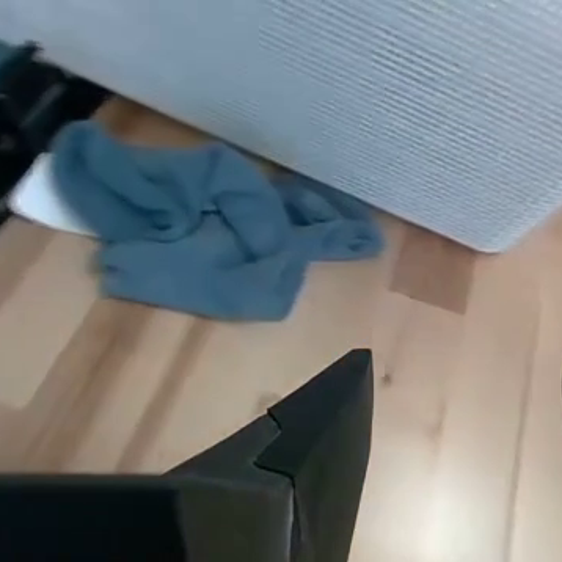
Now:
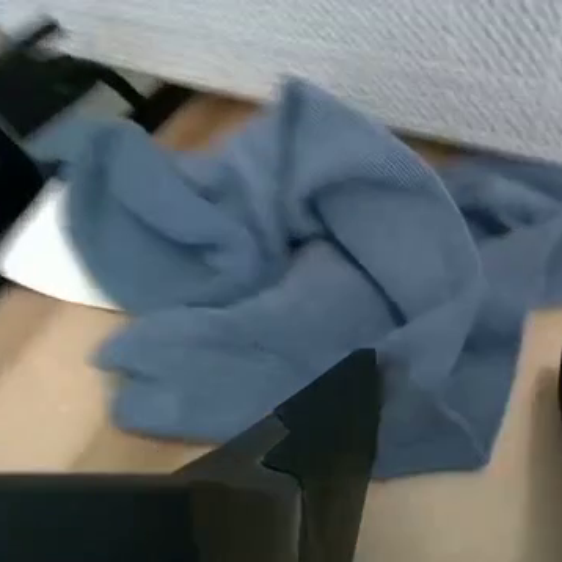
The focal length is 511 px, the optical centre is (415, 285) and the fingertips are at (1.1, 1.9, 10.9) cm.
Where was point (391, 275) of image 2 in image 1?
[250, 238]
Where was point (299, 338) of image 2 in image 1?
[204, 262]
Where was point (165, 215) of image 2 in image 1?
[130, 191]
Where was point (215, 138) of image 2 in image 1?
[135, 131]
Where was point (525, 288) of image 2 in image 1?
[310, 251]
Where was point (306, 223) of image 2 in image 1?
[210, 206]
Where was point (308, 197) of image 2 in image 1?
[215, 195]
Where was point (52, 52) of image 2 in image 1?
[32, 61]
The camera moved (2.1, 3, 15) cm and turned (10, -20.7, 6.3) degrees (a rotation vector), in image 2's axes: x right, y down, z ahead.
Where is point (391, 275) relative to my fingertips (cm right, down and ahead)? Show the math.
In image 1: (250, 238)
Lens distortion: small
With the camera's turn undone = (250, 238) rotated by (-10, 20.7, -6.3) degrees = (441, 336)
Disparity in y = 336 − 275 = 61 px
Pixels from centre = 336 − 285 = 51 px
Depth = (focal length × move down − pixels from centre × move ahead) ÷ disparity = (511 × 3 − 51 × 15) ÷ 61 = (1533 − 765) ÷ 61 = 768 ÷ 61 = 12.6 cm
Right of the camera = (x − centre x) × depth ÷ focal length = (391 − 415) × 12.6 ÷ 511 = -0.6 cm
Down from the camera = (y − centre y) × depth ÷ focal length = (275 − 285) × 12.6 ÷ 511 = -0.2 cm
Offset = (right, down, depth) − fingertips = (-0.6, -0.2, 12.6) − (1.1, 1.9, 10.9) = (-1.7, -2.1, 1.7) cm
Between the fingers? no
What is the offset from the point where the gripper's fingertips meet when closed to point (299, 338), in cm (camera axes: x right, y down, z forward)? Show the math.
In image 1: (204, 262)
Lens distortion: small
With the camera's turn undone = (204, 262) rotated by (-10, 20.7, -6.3) degrees = (402, 363)
Disparity in x = 402 − 299 = 103 px
Pixels from centre = 402 − 415 = -13 px
Depth = (focal length × move right − pixels from centre × move ahead) ÷ disparity = (511 × 2.1 − (-13) × 15) ÷ 103 = (1073.1 − (-195)) ÷ 103 = 1268.1 ÷ 103 = 12.3 cm
Right of the camera = (x − centre x) × depth ÷ focal length = (299 − 415) × 12.3 ÷ 511 = -2.8 cm
Down from the camera = (y − centre y) × depth ÷ focal length = (338 − 285) × 12.3 ÷ 511 = 1.3 cm
Offset = (right, down, depth) − fingertips = (-2.8, 1.3, 12.3) − (1.1, 1.9, 10.9) = (-3.9, -0.6, 1.4) cm
Between the fingers? maybe
